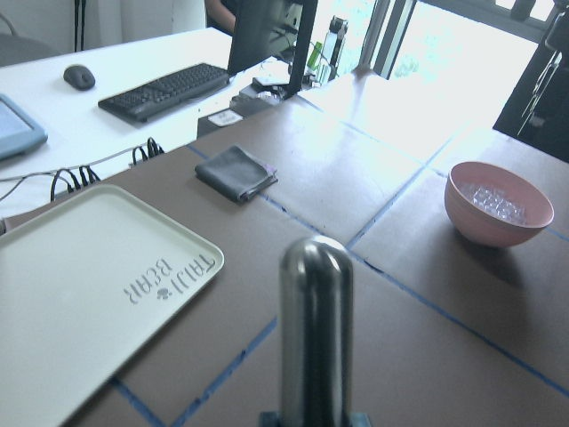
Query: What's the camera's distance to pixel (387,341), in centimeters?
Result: 58.5 centimeters
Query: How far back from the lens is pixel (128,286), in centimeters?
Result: 56.7 centimeters
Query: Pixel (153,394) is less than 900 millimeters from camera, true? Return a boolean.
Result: true
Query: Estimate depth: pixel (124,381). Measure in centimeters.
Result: 46.9 centimeters
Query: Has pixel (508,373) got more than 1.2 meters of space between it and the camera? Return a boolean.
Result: false
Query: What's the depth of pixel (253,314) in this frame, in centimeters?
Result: 57.3 centimeters
